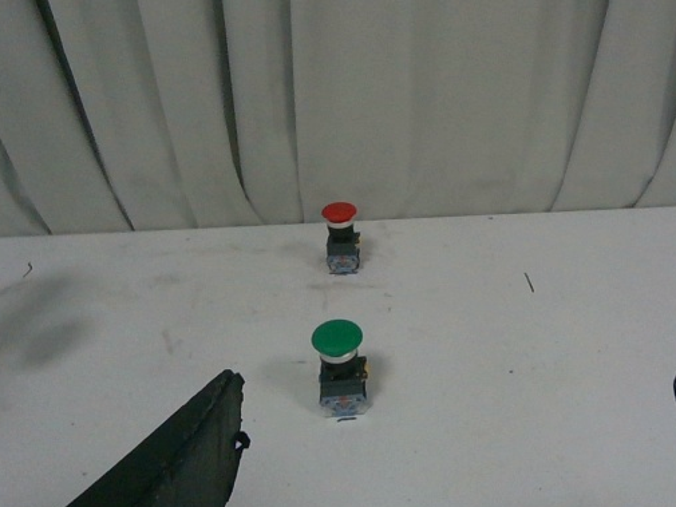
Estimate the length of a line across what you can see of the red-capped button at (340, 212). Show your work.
Real size ≈ 3.8 cm
Edge pixels: (321, 212), (356, 212)
Size in pixels = 356 − 321 = 35 px
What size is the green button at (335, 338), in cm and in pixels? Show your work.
Real size ≈ 3.7 cm
Edge pixels: (312, 338), (362, 338)
Size in pixels = 362 − 312 = 50 px
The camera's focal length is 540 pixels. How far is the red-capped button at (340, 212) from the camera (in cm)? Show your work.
Depth = focal length × real size ÷ size in pixels = 540 × 3.8 ÷ 35 = 58.6 cm
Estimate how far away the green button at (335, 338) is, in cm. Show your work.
Depth = focal length × real size ÷ size in pixels = 540 × 3.7 ÷ 50 = 40.0 cm
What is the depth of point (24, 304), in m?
0.578
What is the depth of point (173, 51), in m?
0.554
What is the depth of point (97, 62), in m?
0.569
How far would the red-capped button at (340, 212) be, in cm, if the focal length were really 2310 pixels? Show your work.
Depth = focal length × real size ÷ size in pixels = 2310 × 3.8 ÷ 35 = 250.8 cm
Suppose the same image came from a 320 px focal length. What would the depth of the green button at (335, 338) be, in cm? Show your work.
Depth = focal length × real size ÷ size in pixels = 320 × 3.7 ÷ 50 = 23.7 cm
